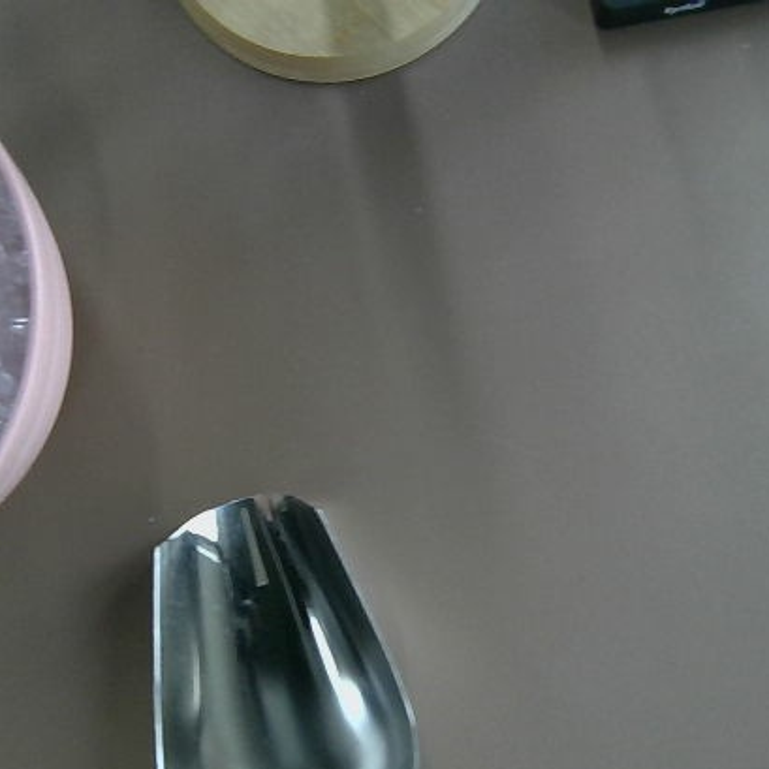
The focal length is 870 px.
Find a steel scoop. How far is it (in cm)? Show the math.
Position in the image: (286, 737)
Endpoints: (155, 699), (407, 699)
Apparent size = 407 - 155 = 252 px
Actual size ≈ 9.6 cm
Distance = focal length × actual size / apparent size = 870 × 9.6 / 252 = 33.1 cm
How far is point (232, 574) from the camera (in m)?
0.349
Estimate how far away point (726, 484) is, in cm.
35.2
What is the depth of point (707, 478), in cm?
35.2
